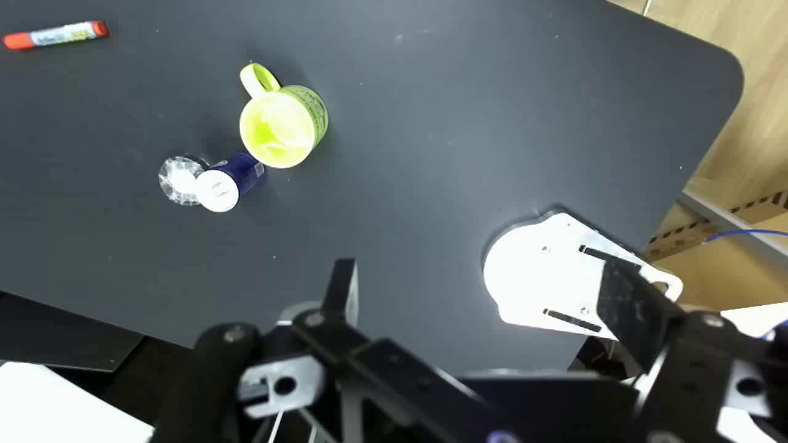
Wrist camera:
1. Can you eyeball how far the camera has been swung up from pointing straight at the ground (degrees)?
Approx. 23°.
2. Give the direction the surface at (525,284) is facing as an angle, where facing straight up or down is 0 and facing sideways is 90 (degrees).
Approx. 0°.
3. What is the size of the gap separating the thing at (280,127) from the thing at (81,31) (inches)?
Approx. 7.7 in.
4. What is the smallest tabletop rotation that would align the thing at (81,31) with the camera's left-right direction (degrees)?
Approx. 8°.
